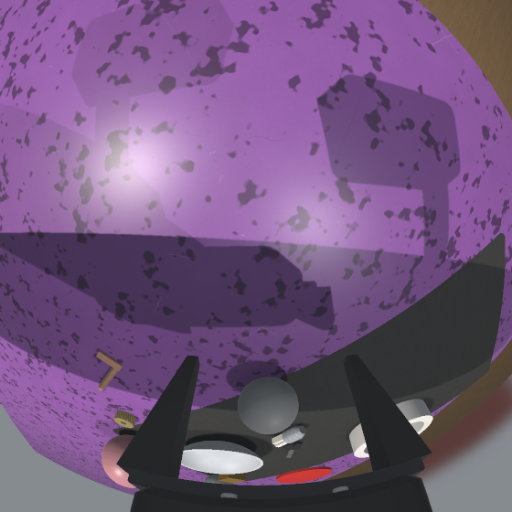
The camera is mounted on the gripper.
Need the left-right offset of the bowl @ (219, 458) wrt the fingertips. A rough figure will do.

52 mm left

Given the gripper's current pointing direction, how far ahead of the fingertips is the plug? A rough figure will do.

Around 14 mm

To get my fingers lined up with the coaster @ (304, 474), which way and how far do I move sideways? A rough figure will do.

66 mm right

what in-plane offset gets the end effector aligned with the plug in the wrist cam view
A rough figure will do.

21 mm right, 127 mm down

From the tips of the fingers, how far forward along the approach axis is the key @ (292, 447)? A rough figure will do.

Around 23 mm

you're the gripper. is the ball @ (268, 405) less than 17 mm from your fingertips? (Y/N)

N

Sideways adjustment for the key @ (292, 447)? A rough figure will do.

30 mm right

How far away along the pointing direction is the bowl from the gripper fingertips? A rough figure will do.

Around 19 mm

